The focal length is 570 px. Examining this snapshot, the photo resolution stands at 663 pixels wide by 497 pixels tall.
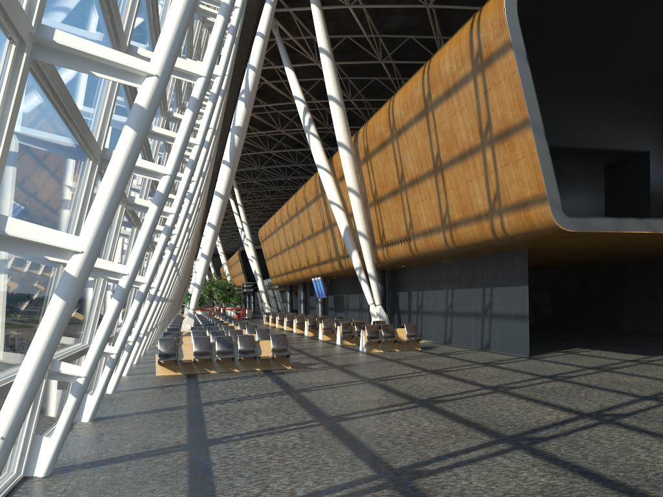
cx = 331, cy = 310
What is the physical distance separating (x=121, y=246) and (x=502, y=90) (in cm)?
857

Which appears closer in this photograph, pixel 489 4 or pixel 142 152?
pixel 142 152

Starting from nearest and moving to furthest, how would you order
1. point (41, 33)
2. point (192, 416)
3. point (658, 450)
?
point (41, 33)
point (658, 450)
point (192, 416)

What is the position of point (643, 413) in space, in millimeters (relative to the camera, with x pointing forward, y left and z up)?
(8127, -4439, -1464)

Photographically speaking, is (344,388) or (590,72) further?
(590,72)

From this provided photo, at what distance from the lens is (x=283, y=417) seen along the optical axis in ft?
27.4

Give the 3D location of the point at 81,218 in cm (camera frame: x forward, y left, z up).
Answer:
(583, 255, 94)

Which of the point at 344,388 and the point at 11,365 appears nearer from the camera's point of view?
the point at 11,365

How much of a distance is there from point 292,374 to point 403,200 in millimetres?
8343

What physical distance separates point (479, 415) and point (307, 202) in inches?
953

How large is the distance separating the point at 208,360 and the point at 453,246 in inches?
305

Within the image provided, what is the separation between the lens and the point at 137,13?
5994mm

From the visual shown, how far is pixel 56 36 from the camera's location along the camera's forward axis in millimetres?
3286

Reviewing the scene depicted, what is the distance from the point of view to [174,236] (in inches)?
441

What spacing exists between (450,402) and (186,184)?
213 inches

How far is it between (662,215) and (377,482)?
61.7ft

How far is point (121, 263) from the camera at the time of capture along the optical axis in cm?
1012

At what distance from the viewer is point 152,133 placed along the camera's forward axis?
856 cm

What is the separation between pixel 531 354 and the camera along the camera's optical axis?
54.3 feet

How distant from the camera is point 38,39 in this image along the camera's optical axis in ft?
10.6

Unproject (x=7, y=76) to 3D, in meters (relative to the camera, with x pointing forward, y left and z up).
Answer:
(3.18, 1.81, 1.31)

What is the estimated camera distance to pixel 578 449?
248 inches

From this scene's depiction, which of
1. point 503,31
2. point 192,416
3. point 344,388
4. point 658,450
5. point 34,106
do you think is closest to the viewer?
point 34,106
